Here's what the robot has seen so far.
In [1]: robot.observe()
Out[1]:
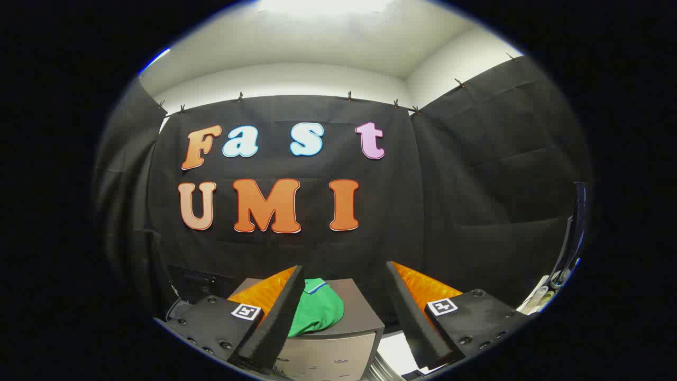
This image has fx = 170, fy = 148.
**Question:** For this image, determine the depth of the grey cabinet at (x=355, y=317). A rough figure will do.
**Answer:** That's 32cm.

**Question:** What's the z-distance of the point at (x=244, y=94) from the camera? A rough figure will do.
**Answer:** 99cm or so.

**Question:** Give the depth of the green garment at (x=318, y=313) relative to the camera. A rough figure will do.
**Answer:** About 33cm.

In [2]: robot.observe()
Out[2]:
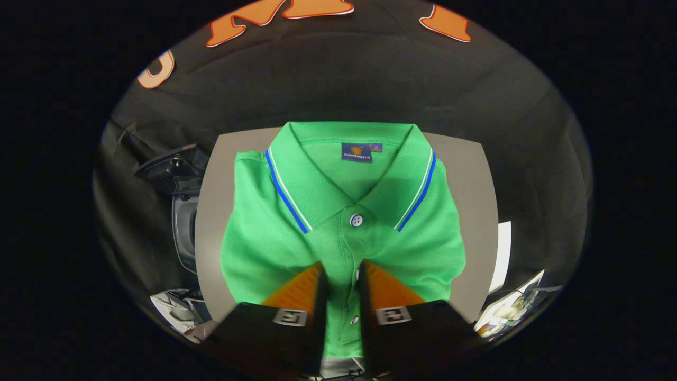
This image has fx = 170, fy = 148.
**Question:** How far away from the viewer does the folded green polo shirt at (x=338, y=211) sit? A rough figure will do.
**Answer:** Roughly 14cm from the viewpoint.

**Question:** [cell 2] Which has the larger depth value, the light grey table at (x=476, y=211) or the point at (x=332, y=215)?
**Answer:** The light grey table at (x=476, y=211), I'd say.

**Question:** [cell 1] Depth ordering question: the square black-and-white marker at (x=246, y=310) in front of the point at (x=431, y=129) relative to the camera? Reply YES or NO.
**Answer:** YES

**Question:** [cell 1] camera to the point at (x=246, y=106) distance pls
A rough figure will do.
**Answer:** The camera is 95cm from the point at (x=246, y=106).

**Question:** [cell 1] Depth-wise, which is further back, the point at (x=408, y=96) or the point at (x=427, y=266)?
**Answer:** The point at (x=408, y=96) is farther.

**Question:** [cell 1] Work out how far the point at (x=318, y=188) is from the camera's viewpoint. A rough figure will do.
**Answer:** Somewhere near 98cm.

